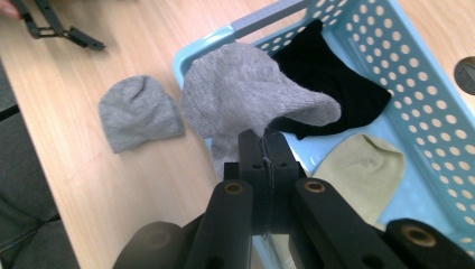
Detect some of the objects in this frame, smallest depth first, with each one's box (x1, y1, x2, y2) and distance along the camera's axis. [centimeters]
blue plastic basket: [174, 0, 475, 257]; 23.7 cm
dark gray chair: [0, 102, 78, 269]; 38.9 cm

